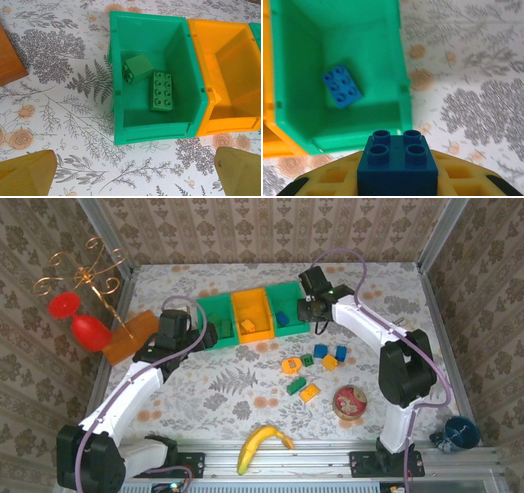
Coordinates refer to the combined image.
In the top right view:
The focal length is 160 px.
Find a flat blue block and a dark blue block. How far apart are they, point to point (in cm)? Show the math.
Flat blue block: pixel (342, 86), depth: about 19.8 cm
Dark blue block: pixel (397, 163), depth: about 6.8 cm
Difference across the image: about 7.9 cm
Depth difference = 19.8 - 6.8 = 13.0 cm
Distance = sqrt(difference across the image^2 + depth difference^2) = sqrt(7.9^2 + 13.0^2) = 15.2 cm
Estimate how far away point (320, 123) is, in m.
0.189
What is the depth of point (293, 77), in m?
0.156
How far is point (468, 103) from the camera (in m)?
0.204
